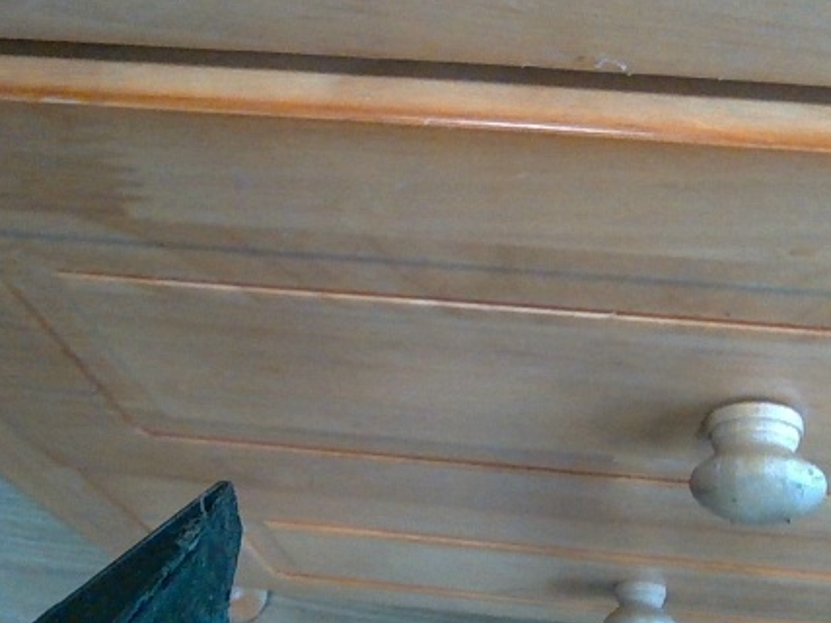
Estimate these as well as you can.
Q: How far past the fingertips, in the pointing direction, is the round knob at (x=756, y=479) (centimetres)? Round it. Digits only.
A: 3
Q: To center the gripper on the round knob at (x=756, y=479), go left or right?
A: right
